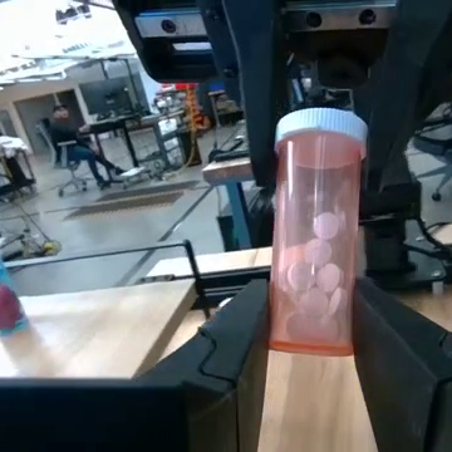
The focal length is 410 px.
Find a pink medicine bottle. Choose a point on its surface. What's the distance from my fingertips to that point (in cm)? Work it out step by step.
Where the fingertips would meet: pixel (316, 300), depth: about 11.0 cm
Pink medicine bottle: pixel (322, 133), depth: about 10.8 cm
Ahead = object depth - fingertip depth = 10.8 - 11.0 = -0.2 cm
Right of the fingertips: about 0.1 cm
Down from the fingertips: about -4.5 cm
Straight-line distance = sqrt(ahead^2 + right^2 + down^2) = sqrt((-0.2)^2 + 0.1^2 + (-4.5)^2) = 4.5 cm
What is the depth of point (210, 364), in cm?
6.2
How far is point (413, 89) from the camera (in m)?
0.114
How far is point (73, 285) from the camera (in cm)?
288.0
